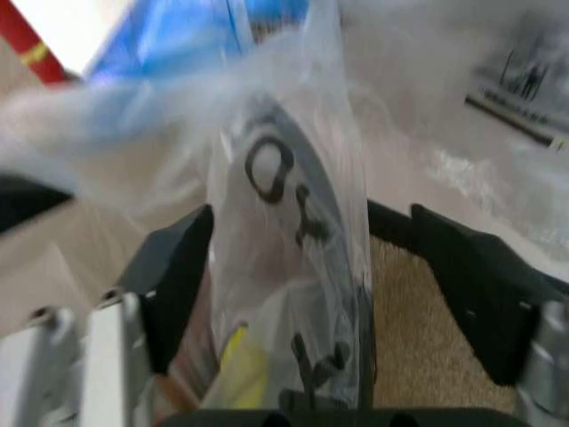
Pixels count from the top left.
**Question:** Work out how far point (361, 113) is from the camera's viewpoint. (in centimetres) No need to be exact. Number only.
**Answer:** 19

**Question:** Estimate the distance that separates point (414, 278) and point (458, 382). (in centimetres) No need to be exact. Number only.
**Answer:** 9

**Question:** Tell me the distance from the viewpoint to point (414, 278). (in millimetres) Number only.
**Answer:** 341

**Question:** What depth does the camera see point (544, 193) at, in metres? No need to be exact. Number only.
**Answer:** 0.13

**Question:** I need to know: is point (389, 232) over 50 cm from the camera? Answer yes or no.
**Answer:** no

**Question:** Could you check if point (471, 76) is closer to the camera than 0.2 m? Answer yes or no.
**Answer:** yes

